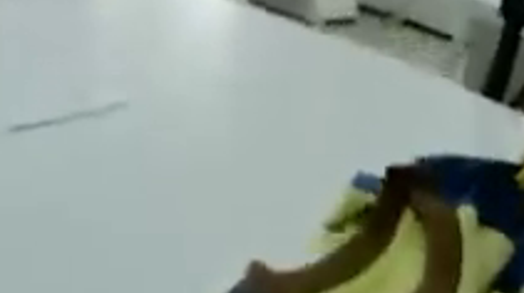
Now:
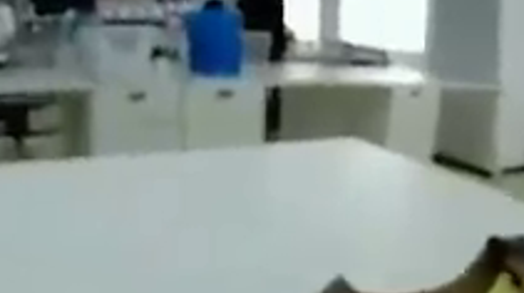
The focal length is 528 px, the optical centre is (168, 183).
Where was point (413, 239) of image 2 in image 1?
[178, 43]
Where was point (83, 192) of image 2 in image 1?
out of view
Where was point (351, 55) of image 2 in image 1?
out of view
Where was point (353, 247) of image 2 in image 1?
[123, 48]
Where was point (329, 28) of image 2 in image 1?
out of view
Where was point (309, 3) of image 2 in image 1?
out of view
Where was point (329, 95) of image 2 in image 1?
out of view
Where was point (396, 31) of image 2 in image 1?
out of view
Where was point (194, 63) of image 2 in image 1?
out of view
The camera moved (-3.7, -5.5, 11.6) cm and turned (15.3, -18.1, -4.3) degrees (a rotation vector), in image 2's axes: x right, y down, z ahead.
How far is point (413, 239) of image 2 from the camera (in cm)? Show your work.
Match in image 1: (178, 43)
Lens distortion: too large to triangulate
Depth by eye ≈ 52.8 cm
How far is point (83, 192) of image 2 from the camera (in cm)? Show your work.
Match in image 1: out of view, so can't triangulate
Depth by eye ≈ 69.3 cm
